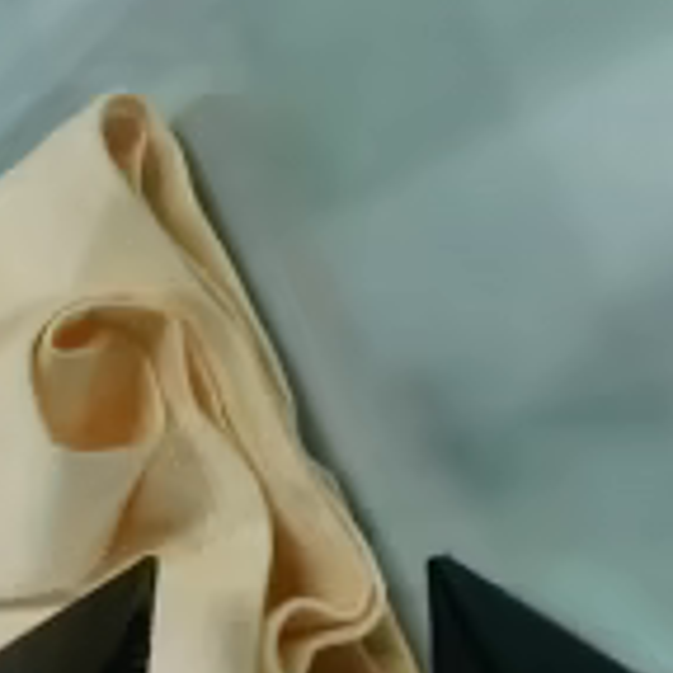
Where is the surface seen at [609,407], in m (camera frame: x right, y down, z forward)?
(0.038, 0.010, 0.151)

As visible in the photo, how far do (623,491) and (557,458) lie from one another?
0.034 feet

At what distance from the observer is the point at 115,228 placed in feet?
0.572

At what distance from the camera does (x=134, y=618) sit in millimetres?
168

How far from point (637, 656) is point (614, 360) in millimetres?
46

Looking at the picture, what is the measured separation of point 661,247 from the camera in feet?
0.458

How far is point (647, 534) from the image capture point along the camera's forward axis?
154mm

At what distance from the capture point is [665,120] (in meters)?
0.135

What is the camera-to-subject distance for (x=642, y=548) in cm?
15.5

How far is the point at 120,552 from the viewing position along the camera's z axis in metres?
0.190

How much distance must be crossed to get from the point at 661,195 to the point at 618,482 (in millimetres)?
41

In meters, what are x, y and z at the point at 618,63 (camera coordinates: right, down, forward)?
(0.035, -0.033, 0.136)

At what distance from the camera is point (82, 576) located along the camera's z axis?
7.56 inches

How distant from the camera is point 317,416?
0.183 metres

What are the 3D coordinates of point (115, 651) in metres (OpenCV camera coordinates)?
(-0.033, 0.047, 0.156)
